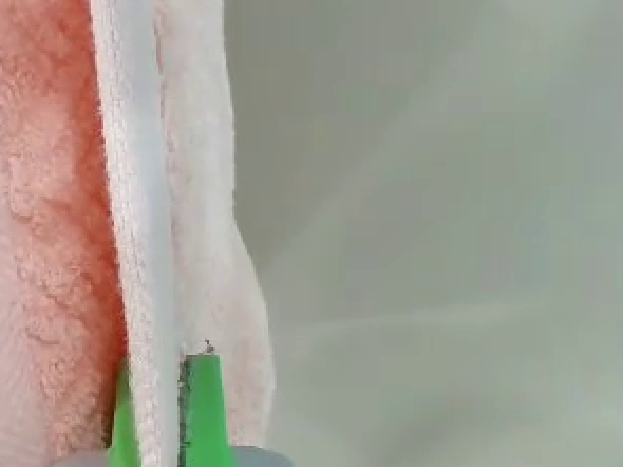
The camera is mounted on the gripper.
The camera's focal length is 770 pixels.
the surface at (410,32) z distance from camera (millimetres) = 471
the surface at (531,347) z distance from camera (millimetres) = 493
the surface at (319,303) z distance from camera (millimetres) = 497
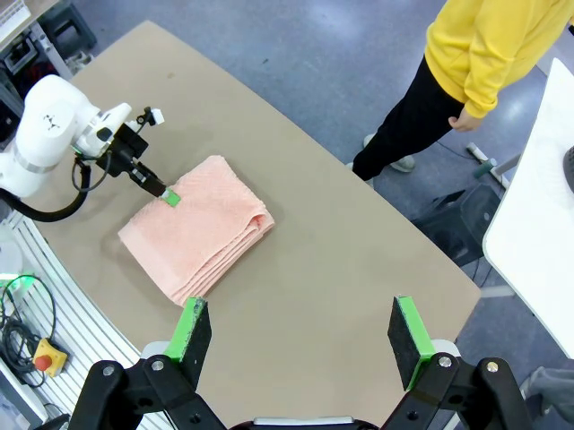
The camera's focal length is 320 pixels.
the surface at (377,102) z distance from camera (millimetres) = 1827
the surface at (355,68) z distance from camera (millimetres) = 1877
the surface at (360,267) z distance from camera (millimetres) = 668
